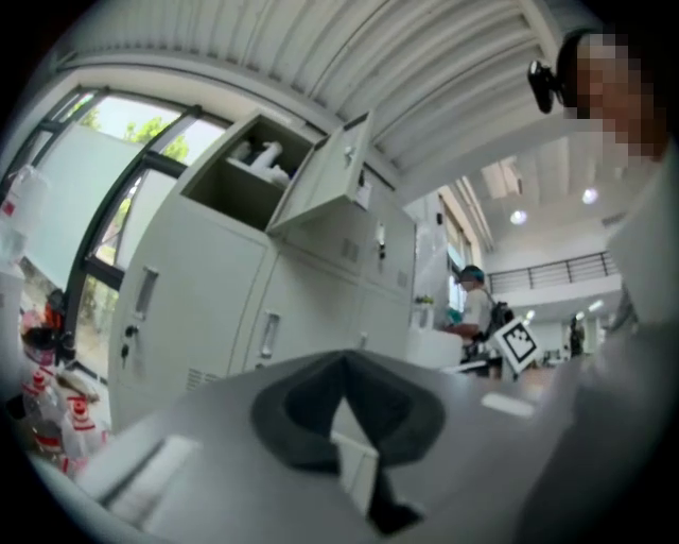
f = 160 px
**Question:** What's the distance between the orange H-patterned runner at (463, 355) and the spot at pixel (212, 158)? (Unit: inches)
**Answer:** no orange H-patterned runner visible

**Question:** Give the 3D distance separating the open top door at (324, 175) and the spot at pixel (420, 245). (Unit: inches)
**Answer:** about 30.6 inches

